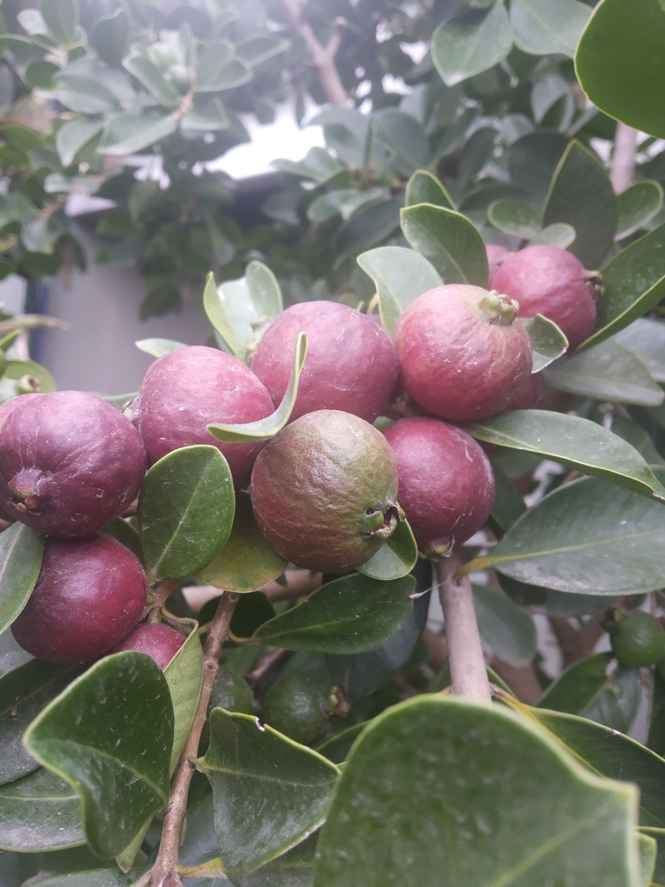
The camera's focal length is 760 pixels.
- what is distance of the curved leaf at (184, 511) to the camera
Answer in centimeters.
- 17.3 cm
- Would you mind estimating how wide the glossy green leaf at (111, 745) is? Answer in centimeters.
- 2.7 cm
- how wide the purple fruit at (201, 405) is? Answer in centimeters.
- 3.0 cm
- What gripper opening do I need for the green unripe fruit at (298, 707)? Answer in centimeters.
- 2.0 cm
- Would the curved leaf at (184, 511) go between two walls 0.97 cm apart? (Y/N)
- N
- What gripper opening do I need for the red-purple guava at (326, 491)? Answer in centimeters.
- 3.2 cm
